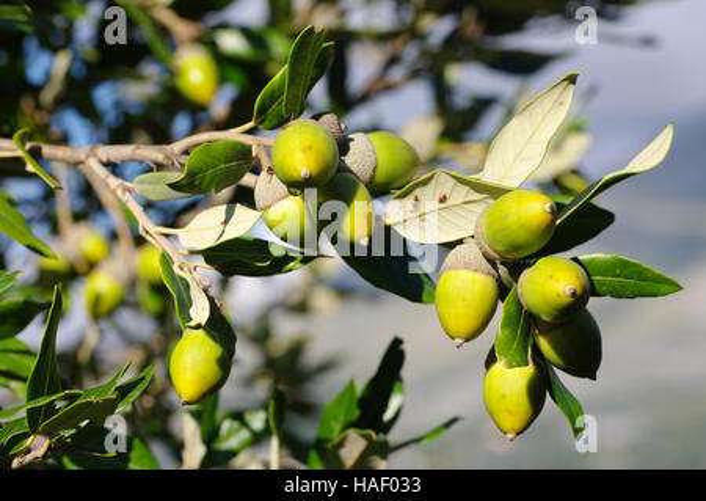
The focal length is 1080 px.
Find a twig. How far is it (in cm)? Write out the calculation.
Position in the image: (140, 217)
Opposite edges: (90, 157), (189, 277)
Span in the image = sqrt((189 - 90)**2 + (277 - 157)**2) = 156 px
Real span ~ 3.9 cm
Distance from the camera = focal length * real span / span in the image = 1080 * 3.9 / 156 = 27.0 cm
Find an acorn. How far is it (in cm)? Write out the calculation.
Position in the image: (466, 294)
Opposite edges: (460, 346), (469, 242)
Span in the image = sqrt((469 - 460)**2 + (346 - 242)**2) = 104 px
Real span ~ 2.4 cm
Distance from the camera = focal length * real span / span in the image = 1080 * 2.4 / 104 = 24.9 cm
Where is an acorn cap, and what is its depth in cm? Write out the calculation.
Position in the image: (360, 156)
Opposite edges: (356, 132), (364, 182)
Span in the image = sqrt((364 - 356)**2 + (182 - 132)**2) = 51 px
Real span ~ 1.2 cm
Distance from the camera = focal length * real span / span in the image = 1080 * 1.2 / 51 = 25.4 cm
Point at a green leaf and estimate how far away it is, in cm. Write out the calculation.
Position in the image: (46, 368)
Opposite edges: (33, 431), (58, 288)
Span in the image = sqrt((58 - 33)**2 + (431 - 288)**2) = 145 px
Real span ~ 3.5 cm
Distance from the camera = focal length * real span / span in the image = 1080 * 3.5 / 145 = 26.1 cm
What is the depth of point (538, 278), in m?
0.24
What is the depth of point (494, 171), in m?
0.26
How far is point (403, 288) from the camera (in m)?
0.28
